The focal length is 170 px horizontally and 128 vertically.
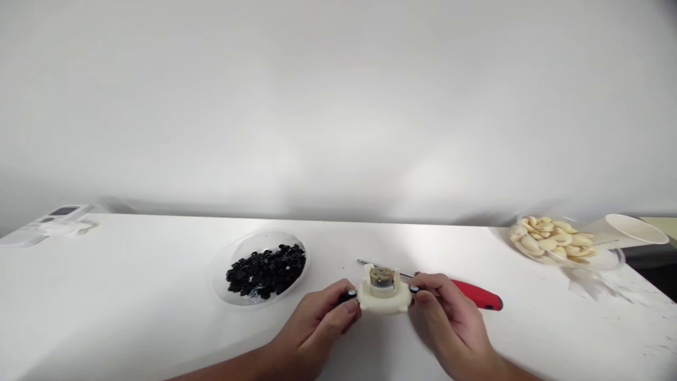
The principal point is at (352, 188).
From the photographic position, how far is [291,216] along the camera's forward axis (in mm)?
449

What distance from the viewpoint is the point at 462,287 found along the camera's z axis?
0.251m

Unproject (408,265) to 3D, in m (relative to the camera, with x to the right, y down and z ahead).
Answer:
(0.099, 0.180, 0.294)

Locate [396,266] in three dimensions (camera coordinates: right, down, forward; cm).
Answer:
(7.8, 18.2, 29.3)

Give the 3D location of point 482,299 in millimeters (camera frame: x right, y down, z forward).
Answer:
(184, 208, 236)

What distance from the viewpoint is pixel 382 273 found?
0.191 meters

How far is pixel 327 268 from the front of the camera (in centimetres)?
29.1

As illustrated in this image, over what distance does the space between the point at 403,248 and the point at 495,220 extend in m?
0.366

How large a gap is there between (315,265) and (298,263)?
1.71 inches

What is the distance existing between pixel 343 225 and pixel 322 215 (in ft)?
0.344

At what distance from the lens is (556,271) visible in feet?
0.979

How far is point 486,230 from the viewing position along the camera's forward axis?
1.182 ft

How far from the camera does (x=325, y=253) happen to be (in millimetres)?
310

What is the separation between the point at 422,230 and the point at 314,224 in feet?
0.768

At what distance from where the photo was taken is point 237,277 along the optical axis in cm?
24.4

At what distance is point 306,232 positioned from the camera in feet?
1.117
